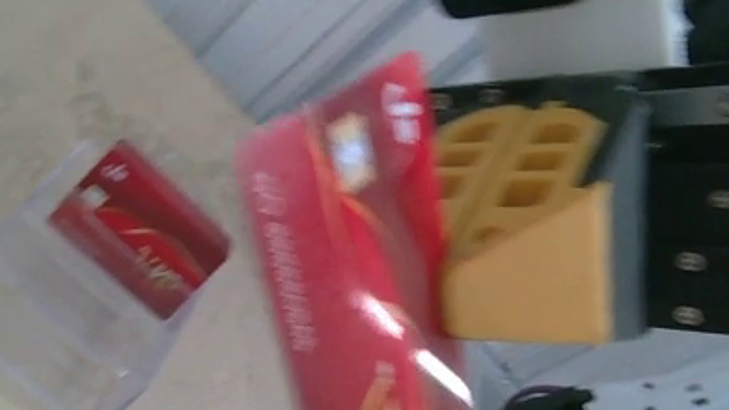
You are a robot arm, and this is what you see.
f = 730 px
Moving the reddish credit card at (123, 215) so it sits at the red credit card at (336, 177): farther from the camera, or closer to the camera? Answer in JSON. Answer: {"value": "closer"}
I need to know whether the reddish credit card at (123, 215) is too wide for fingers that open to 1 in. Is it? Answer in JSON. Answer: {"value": true}
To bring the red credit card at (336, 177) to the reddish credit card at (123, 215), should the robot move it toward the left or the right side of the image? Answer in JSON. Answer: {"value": "left"}
